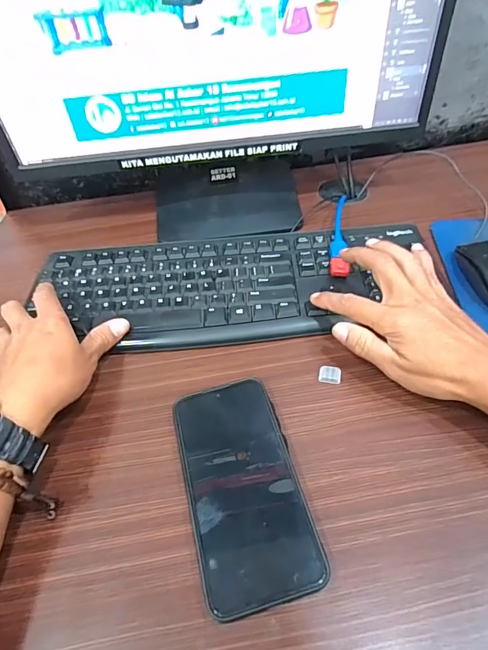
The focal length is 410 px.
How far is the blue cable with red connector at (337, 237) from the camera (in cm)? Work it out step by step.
Endpoints: (342, 195), (342, 277)
Real span ~ 9.2 cm
Span in pixels = 277 - 195 = 82 px
Depth = focal length * real span / span in pixels = 410 * 9.2 / 82 = 46.0 cm
